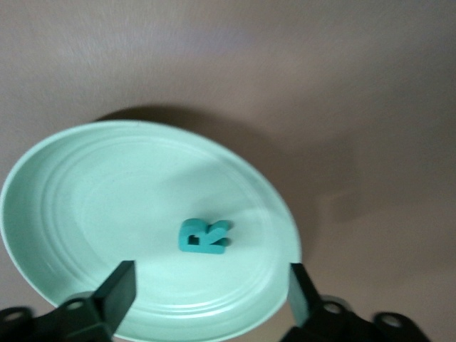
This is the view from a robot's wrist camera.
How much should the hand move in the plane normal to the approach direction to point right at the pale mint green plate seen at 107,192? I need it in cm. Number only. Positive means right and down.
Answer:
(-7.4, -4.7)
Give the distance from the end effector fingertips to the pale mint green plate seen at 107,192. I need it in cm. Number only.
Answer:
9.3
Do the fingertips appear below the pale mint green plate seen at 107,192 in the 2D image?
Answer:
yes
